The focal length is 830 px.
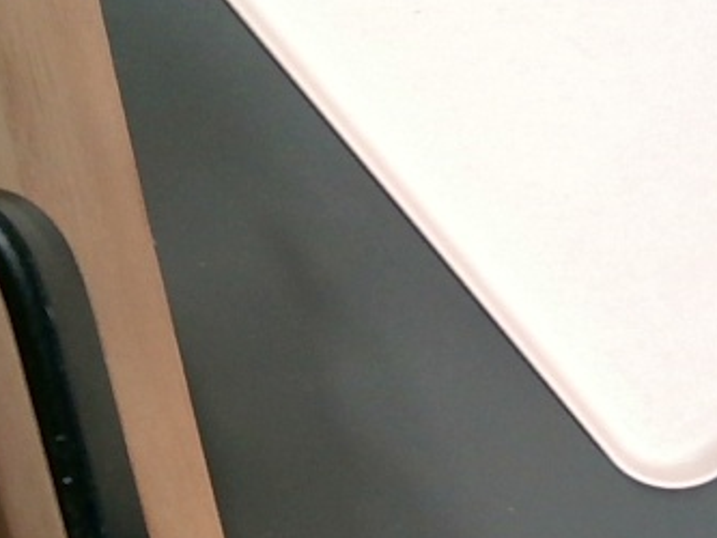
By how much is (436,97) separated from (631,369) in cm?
15.2

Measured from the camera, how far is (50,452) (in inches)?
4.83

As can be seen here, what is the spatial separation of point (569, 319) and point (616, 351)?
26 mm

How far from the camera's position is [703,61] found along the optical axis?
0.352 meters

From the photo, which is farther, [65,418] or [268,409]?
[268,409]

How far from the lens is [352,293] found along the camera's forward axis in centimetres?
39.7

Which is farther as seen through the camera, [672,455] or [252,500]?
[252,500]

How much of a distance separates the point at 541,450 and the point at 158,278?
0.212 m

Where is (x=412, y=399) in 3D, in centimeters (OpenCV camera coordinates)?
(2.6, 6.3, 39.6)

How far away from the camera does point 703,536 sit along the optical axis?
0.371m

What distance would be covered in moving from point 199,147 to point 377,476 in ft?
0.591

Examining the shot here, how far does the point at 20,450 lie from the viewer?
0.169 m

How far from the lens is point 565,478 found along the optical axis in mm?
383

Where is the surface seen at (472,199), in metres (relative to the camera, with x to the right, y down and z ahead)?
(0.052, -0.031, 0.379)

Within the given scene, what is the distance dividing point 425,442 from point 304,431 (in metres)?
0.060

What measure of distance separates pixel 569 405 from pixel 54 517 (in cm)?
25.8

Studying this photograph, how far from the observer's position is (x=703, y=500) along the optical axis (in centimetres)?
37.0

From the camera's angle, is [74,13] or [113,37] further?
[113,37]

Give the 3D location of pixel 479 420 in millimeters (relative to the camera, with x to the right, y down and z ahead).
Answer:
(58, 73, 390)

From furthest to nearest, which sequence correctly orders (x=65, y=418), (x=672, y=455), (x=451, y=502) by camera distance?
(x=451, y=502) → (x=672, y=455) → (x=65, y=418)

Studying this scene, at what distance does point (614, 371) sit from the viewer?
37.2 centimetres

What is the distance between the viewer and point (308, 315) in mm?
403

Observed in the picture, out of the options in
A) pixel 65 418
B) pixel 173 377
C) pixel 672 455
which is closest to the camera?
pixel 65 418
